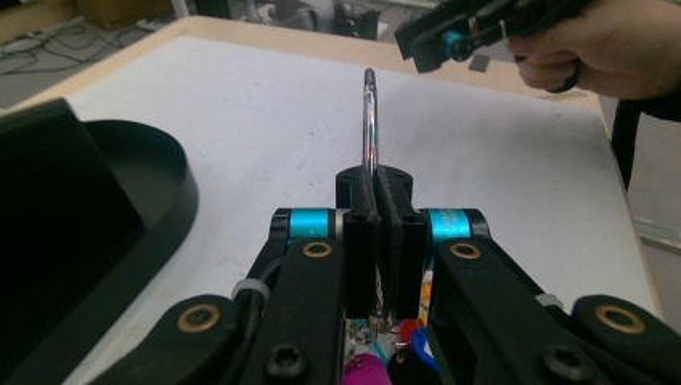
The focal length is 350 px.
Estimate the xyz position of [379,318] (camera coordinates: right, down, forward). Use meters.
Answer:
(0.010, 0.034, 0.093)

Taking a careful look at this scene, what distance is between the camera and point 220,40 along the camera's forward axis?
1.553 feet

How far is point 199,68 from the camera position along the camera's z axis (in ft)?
1.296

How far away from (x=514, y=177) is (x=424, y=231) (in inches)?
8.72

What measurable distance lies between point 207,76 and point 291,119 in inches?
5.15

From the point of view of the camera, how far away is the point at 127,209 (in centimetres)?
21.9

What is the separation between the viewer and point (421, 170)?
0.898 ft

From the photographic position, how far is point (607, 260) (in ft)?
0.710

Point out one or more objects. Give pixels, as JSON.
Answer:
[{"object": "key ring", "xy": [370, 121]}]

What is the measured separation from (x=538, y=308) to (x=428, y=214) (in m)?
0.037

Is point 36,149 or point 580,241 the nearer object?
point 36,149

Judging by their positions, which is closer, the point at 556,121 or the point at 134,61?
the point at 556,121

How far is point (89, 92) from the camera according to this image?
0.357 metres

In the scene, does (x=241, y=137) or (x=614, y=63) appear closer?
(x=614, y=63)

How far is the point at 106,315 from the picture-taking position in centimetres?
18.0

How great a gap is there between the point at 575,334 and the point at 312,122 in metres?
0.283

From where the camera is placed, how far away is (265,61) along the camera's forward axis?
405 mm

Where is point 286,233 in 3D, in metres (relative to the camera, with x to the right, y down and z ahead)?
(-0.014, 0.010, 0.088)
